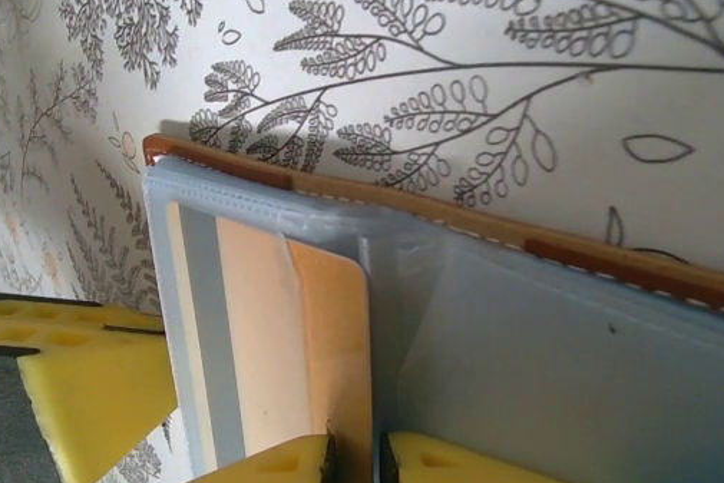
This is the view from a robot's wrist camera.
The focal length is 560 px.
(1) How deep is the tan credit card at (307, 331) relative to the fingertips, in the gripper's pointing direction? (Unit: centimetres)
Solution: 0.9 centimetres.
